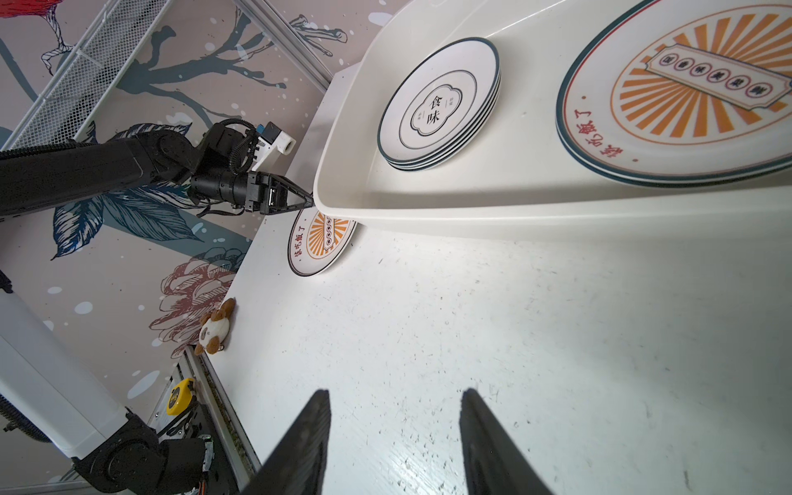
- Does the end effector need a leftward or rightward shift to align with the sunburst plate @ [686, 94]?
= right
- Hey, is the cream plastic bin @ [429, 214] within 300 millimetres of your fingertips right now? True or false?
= True.
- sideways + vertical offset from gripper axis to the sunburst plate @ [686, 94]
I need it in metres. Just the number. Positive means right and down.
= (0.226, -0.087)
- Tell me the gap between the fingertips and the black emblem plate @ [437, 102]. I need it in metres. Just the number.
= 0.365
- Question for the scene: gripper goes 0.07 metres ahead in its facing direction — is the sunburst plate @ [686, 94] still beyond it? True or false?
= True.
